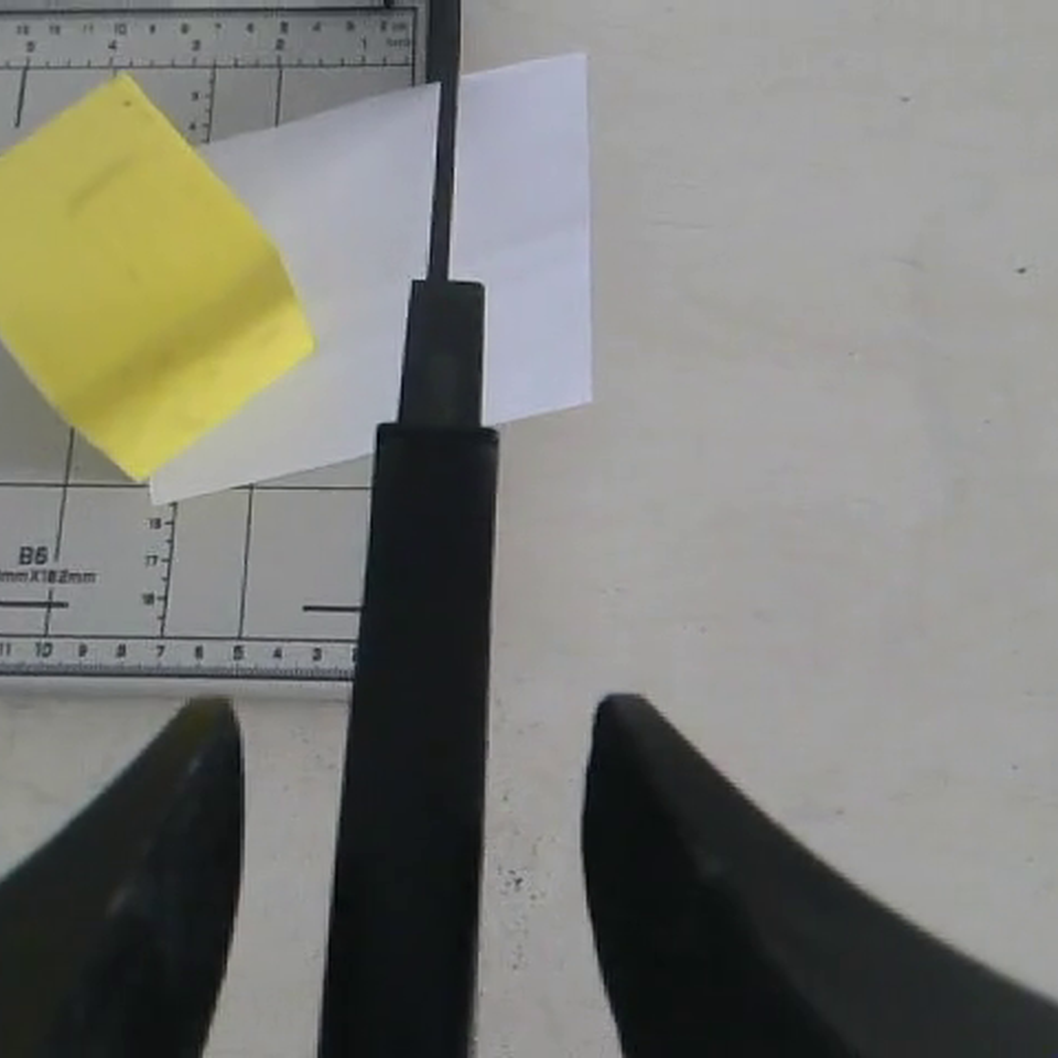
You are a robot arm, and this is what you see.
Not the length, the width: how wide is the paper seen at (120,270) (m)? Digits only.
0.060
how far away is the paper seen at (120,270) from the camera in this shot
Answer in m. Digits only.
0.242
